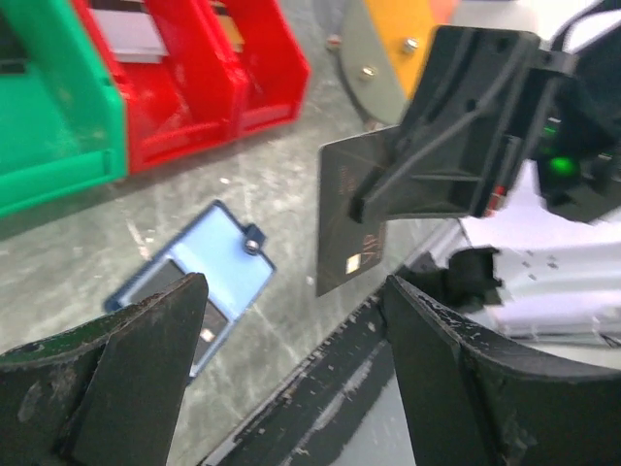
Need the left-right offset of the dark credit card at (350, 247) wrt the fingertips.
2.0 cm to the right.
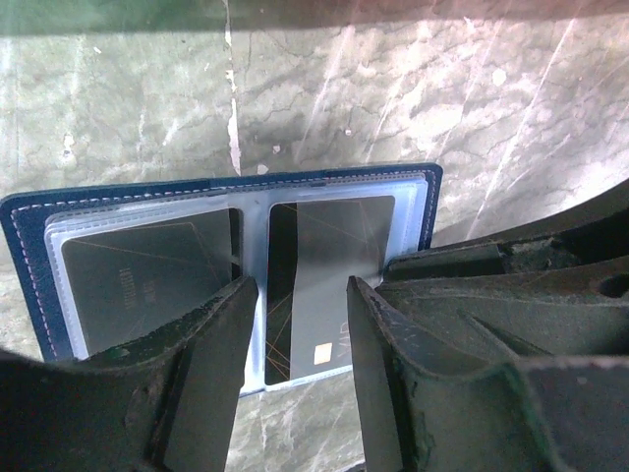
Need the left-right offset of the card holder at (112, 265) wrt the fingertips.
6.8 cm to the left.
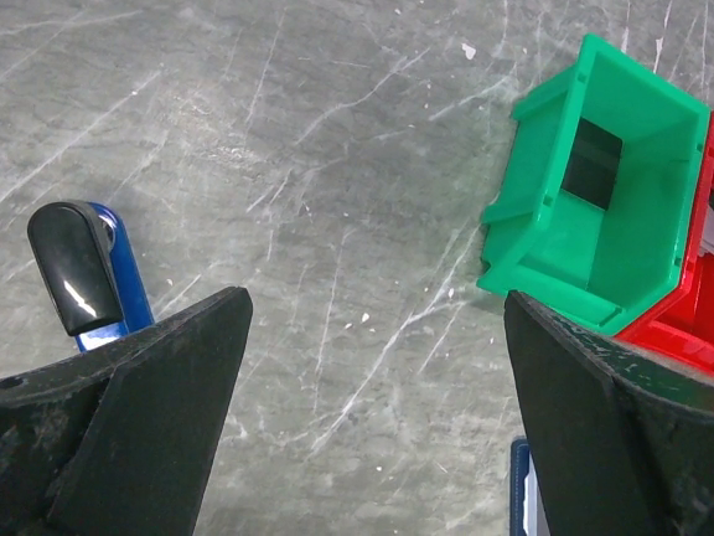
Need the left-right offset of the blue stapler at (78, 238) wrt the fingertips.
15.4 cm to the left.
